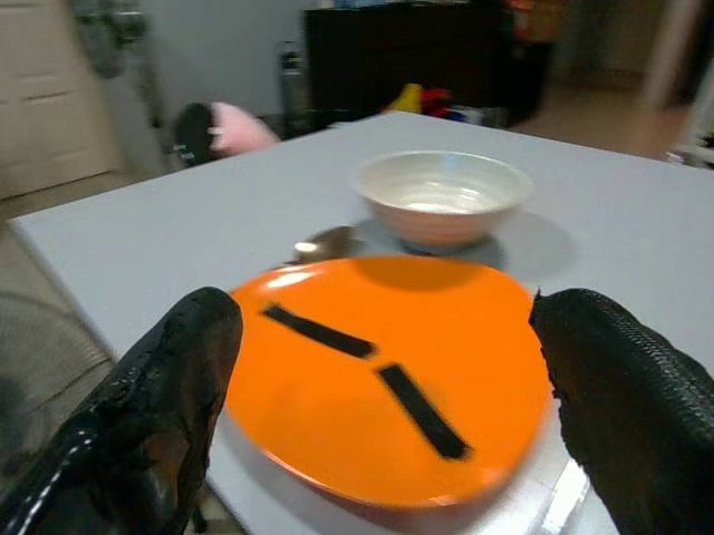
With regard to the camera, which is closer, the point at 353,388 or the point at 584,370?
the point at 584,370

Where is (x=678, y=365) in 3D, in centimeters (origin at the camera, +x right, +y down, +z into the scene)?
(4.8, 1.5, 6.6)

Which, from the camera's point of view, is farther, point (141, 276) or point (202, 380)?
point (141, 276)

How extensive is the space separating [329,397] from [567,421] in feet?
0.64

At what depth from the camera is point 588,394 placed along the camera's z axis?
80 mm

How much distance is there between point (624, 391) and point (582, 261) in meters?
0.36

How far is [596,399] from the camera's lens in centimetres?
7.7

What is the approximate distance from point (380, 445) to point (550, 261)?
24.7 cm

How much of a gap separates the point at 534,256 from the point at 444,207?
3.99 inches

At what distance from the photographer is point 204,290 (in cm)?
9.1

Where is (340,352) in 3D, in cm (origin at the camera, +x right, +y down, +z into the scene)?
(-1.0, 5.8, 30.1)

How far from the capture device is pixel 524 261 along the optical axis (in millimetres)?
400

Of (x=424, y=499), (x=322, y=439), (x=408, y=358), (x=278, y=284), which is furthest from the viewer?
(x=278, y=284)

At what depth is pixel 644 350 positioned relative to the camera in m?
0.07

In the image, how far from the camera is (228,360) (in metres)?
0.09

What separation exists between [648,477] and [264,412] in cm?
22.1

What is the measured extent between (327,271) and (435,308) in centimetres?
9.5

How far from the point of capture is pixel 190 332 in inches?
3.09

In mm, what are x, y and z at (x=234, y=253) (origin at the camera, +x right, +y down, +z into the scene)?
(-115, -12, 425)

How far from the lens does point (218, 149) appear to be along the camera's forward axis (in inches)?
37.20

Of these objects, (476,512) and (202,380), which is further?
(476,512)

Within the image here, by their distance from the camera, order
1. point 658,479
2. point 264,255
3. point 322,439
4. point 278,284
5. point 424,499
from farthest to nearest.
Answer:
point 264,255 > point 278,284 > point 322,439 > point 424,499 > point 658,479

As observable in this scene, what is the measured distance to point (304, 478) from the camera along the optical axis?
0.718 feet
